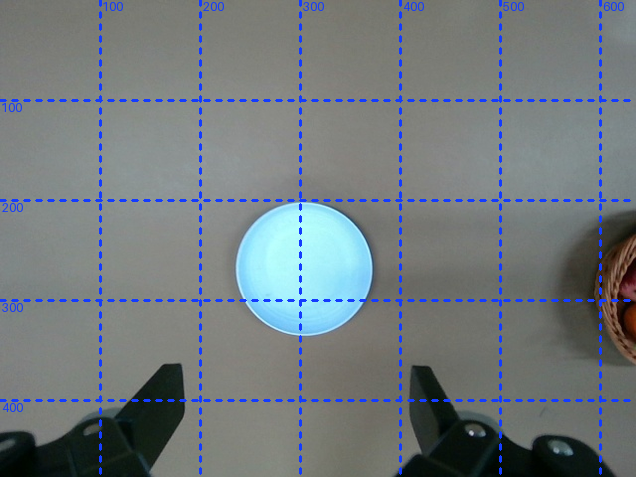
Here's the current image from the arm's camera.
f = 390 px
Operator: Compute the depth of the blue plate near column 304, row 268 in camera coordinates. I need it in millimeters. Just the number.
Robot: 588
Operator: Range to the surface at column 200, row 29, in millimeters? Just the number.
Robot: 546
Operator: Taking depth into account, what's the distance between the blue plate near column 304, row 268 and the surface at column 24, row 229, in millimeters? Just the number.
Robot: 432
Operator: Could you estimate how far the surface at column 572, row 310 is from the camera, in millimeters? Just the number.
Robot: 604
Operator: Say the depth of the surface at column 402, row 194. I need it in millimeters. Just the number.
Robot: 579
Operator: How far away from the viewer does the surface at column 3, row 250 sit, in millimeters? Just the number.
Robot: 587
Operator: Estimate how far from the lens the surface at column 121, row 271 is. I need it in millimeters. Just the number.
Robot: 593
